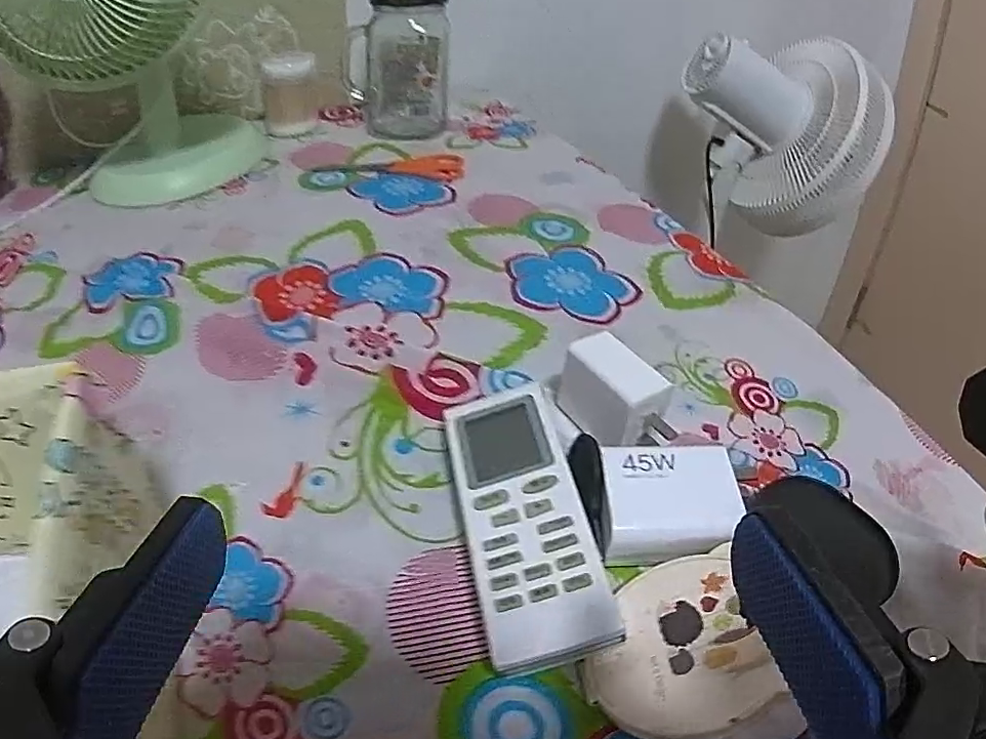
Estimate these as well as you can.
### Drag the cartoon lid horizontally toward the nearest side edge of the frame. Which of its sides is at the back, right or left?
Left

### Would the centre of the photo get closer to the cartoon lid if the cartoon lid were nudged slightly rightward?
No

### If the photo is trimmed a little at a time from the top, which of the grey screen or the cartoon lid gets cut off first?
The grey screen

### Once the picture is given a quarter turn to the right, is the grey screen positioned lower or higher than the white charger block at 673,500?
Higher

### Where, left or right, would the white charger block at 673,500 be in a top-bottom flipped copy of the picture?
Right

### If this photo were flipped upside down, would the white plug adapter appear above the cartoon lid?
No

